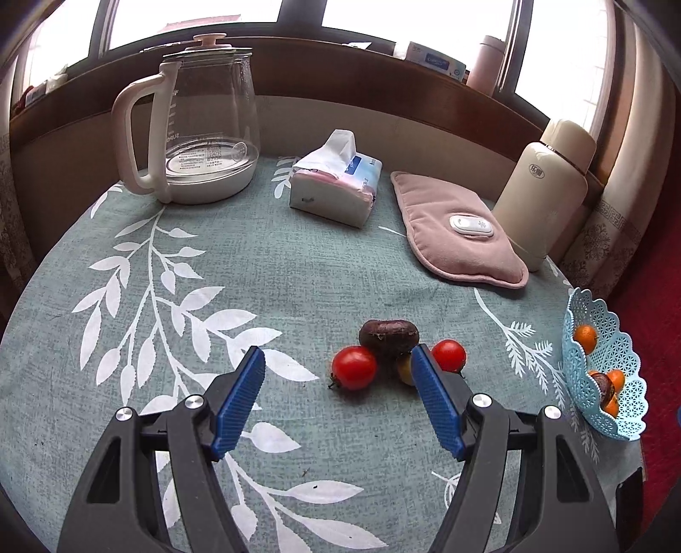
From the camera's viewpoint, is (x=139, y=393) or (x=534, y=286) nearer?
(x=139, y=393)

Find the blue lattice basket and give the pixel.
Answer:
(615,426)

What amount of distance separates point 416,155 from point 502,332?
390mm

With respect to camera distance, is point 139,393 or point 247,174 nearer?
point 139,393

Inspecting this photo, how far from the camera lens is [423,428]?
0.150 meters

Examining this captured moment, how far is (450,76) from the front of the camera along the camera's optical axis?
34.7cm

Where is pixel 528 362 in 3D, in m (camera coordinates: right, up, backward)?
(0.190, -0.081, -0.201)

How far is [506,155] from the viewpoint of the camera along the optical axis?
0.469 m

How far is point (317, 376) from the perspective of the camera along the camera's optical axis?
16.5 cm

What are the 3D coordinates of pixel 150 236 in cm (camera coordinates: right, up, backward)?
(-18.8, 4.5, -21.0)

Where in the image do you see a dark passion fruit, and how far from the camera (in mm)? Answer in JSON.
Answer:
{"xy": [388, 338], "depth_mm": 159}

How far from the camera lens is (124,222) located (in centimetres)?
21.3

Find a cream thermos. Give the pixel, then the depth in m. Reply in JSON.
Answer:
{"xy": [545, 192], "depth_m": 0.262}

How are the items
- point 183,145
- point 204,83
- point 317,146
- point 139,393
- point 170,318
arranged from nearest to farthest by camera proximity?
point 139,393, point 170,318, point 204,83, point 183,145, point 317,146

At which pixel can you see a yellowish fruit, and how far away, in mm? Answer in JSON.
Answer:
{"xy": [403, 369], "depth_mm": 164}

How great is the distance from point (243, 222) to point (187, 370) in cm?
16.5

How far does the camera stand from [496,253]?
0.872 ft

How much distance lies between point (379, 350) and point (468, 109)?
511mm

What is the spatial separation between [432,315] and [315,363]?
114 millimetres

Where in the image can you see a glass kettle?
[200, 123]

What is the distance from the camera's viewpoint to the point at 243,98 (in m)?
0.238

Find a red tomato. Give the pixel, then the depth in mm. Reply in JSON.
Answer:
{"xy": [354, 368], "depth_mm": 152}

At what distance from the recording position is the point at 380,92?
374mm
